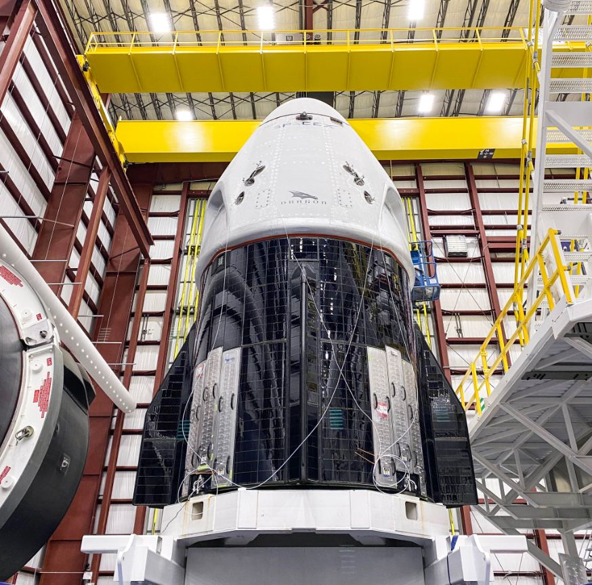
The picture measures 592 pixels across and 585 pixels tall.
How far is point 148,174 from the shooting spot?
63.4 ft

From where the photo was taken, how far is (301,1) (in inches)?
729

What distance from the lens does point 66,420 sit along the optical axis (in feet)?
15.0

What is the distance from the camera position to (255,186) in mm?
6941

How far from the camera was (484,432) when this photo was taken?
980 centimetres

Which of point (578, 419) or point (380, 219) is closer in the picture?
point (380, 219)

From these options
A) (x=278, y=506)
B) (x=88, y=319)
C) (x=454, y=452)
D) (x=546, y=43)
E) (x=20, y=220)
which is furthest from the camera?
(x=88, y=319)

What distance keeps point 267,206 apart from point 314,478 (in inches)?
129

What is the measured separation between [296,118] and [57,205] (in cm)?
814

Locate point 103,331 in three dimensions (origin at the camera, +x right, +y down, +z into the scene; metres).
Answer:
(-5.94, 1.20, 16.39)

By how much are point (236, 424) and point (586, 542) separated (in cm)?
1374

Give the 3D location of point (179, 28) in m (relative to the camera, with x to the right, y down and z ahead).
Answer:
(-4.32, -9.78, 19.59)

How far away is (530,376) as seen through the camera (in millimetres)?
7395

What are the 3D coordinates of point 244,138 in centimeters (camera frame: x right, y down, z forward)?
(-163, -491, 1688)

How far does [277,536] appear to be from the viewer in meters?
5.25

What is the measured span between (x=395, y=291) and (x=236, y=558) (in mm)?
3469

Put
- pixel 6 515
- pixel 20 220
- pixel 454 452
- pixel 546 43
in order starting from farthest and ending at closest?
pixel 20 220 > pixel 546 43 > pixel 454 452 > pixel 6 515

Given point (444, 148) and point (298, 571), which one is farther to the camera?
point (444, 148)

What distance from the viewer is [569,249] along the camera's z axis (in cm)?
1002

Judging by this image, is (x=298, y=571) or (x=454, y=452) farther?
(x=454, y=452)

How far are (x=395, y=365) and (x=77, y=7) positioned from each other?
755 inches

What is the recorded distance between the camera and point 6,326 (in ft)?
13.2

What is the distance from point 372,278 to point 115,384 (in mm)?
8580
